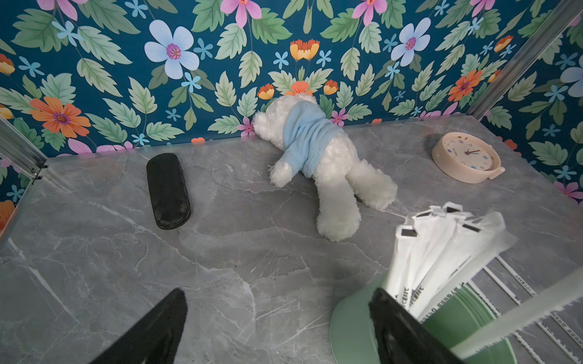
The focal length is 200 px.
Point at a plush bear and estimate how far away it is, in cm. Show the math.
Position in the image: (314, 143)
Edge pixels: (266, 110), (358, 209)
Span in the image = sqrt((358 - 266)**2 + (209 - 110)**2) = 135 px
True span ~ 25.6 cm
Depth = focal length * true span / span in the image = 200 * 25.6 / 135 = 37.9 cm
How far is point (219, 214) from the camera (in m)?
0.39
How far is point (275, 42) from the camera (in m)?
0.39
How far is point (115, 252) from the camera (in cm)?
33.4
